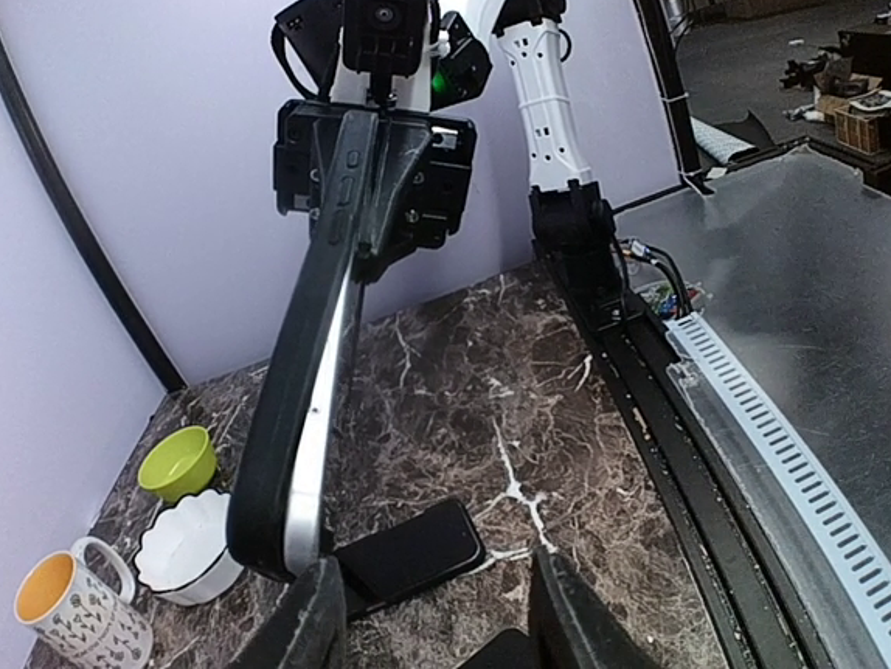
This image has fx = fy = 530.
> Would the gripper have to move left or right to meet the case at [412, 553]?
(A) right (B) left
(B)
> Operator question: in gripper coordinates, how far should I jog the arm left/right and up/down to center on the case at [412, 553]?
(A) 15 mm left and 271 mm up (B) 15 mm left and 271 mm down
(B)
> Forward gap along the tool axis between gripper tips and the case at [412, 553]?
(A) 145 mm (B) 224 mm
(B)
